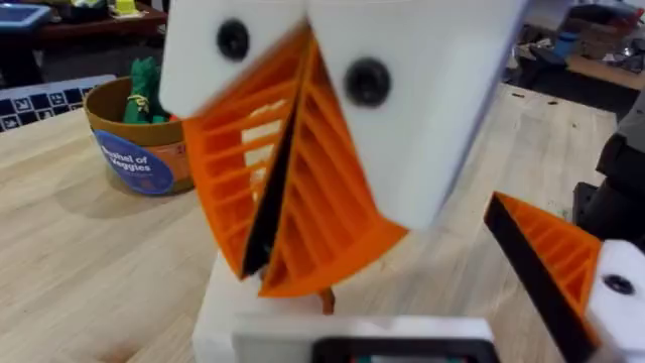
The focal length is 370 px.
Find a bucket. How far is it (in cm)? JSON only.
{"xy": [136, 146], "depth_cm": 37.2}
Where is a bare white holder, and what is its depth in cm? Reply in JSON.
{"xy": [302, 328], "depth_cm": 8.7}
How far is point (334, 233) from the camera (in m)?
0.123
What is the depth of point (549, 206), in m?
0.490
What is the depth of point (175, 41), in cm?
12.2
